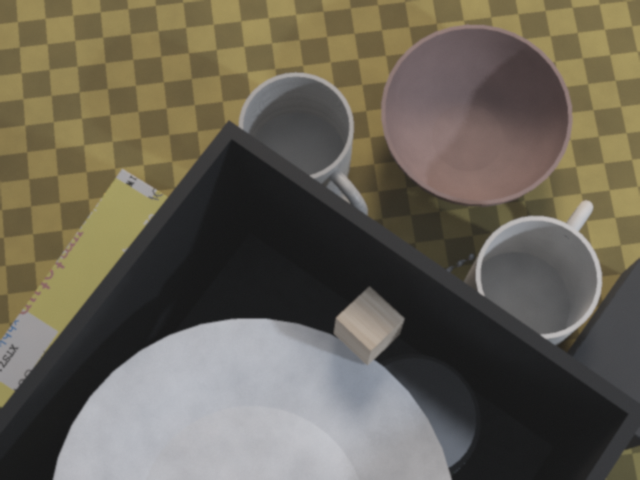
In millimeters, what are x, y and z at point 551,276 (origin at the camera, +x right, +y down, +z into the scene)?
(179, 28, 915)

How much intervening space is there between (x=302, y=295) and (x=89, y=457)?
0.855 ft

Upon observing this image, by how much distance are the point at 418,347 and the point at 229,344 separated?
197 millimetres

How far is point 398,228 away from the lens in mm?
929

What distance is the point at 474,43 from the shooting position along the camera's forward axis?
92.6cm

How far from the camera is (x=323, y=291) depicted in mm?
912

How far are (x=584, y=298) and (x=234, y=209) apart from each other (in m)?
0.261

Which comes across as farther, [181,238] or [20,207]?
[20,207]

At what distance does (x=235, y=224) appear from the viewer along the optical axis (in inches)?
33.95

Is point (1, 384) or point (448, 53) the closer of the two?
point (1, 384)

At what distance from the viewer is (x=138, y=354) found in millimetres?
725

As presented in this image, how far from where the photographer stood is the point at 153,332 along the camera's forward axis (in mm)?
844

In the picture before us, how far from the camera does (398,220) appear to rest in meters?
0.930

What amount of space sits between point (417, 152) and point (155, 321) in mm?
253

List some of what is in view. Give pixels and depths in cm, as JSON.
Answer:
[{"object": "bowl", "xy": [476, 115], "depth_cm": 94.9}, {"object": "mug", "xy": [541, 273], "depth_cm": 91.6}]

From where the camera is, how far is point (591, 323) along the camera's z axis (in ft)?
2.864

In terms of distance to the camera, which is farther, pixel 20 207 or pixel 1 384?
pixel 20 207

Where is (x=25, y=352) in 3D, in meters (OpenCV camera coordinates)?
(-0.215, 0.082, 0.863)
